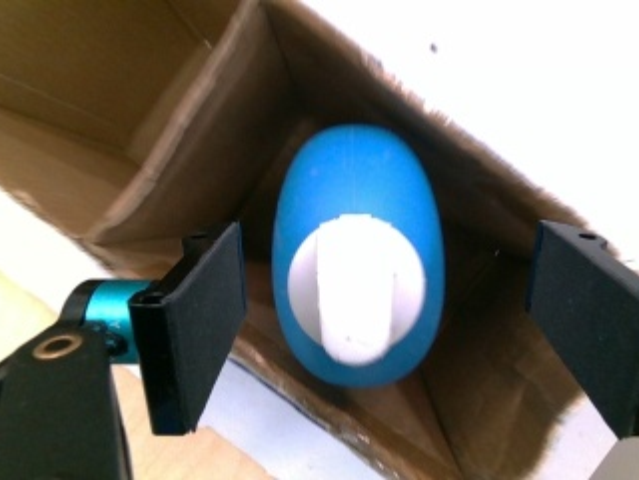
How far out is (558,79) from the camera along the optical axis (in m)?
0.286

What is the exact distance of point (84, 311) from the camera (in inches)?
3.23

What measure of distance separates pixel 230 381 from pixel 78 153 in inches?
6.87

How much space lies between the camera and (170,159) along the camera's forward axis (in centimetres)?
14.6

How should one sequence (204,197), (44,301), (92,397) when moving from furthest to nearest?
(44,301), (204,197), (92,397)

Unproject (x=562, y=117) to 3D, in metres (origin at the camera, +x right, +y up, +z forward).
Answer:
(0.167, 0.085, 0.286)

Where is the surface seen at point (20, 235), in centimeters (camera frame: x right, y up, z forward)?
(-21.0, 0.4, 31.9)

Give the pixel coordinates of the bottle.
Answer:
[356,259]

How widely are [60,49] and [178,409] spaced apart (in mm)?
204

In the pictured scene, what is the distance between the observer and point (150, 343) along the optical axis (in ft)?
0.235

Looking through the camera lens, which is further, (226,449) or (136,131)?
(226,449)

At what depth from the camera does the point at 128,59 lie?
0.811 feet

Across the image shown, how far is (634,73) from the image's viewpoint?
281 mm

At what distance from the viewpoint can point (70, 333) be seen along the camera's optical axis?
0.071 m

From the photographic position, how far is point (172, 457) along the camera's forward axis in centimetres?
31.6

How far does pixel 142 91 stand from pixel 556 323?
26.5cm

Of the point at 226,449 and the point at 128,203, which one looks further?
the point at 226,449

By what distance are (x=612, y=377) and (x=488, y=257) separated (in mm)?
210
